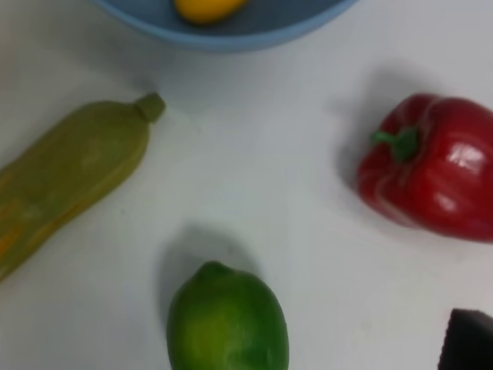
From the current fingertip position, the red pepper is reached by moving 9 centimetres to the right, 0 centimetres up and 12 centimetres forward.
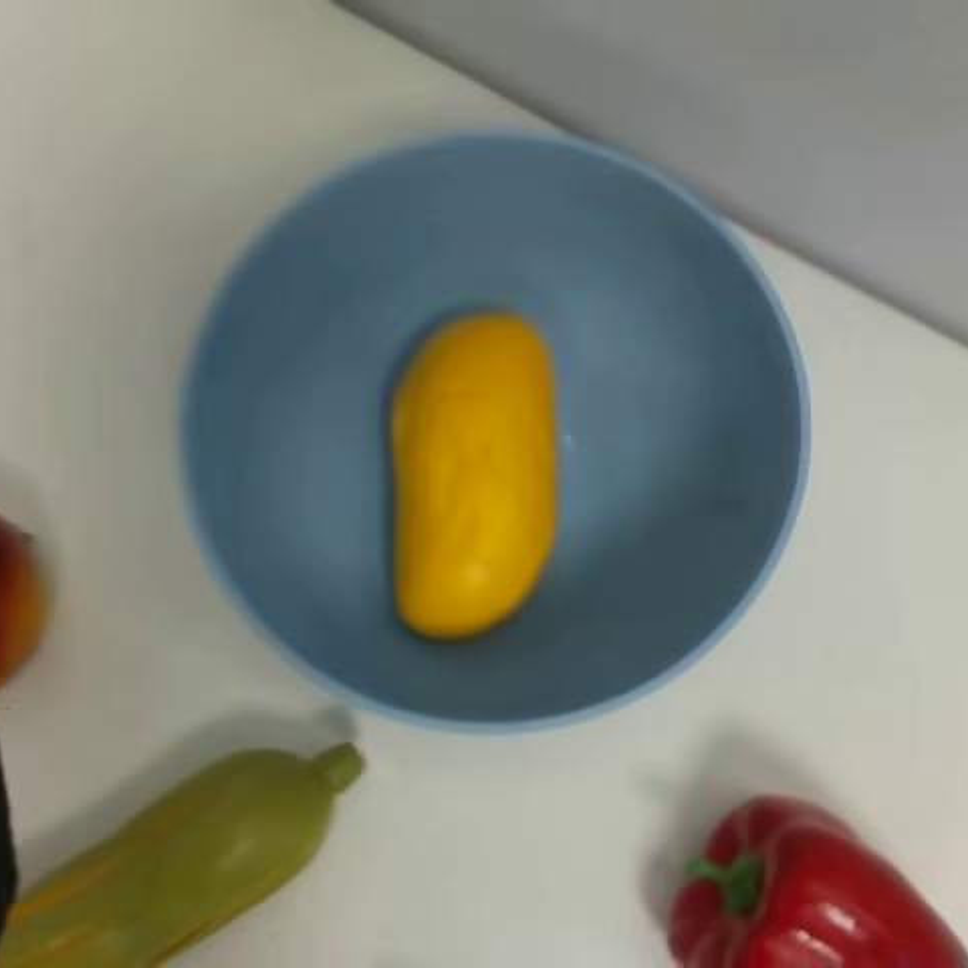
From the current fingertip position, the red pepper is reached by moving 8 centimetres to the right, 17 centimetres down and 18 centimetres forward.
